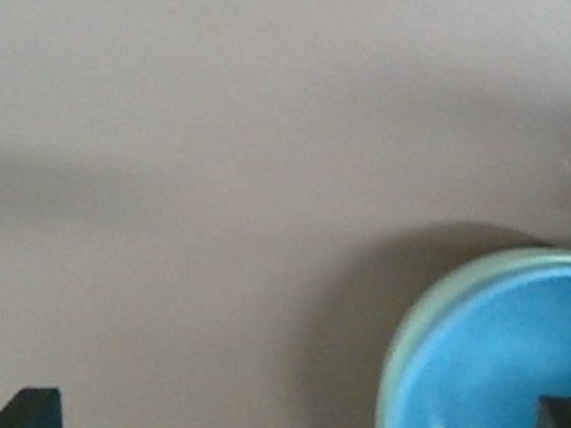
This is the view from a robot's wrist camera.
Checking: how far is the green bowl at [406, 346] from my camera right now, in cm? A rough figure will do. about 32 centimetres
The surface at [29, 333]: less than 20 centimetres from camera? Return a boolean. false
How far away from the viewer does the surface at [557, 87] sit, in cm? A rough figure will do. about 34 centimetres
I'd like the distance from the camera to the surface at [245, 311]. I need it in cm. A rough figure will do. about 36 centimetres
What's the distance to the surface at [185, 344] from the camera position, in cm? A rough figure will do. about 37 centimetres
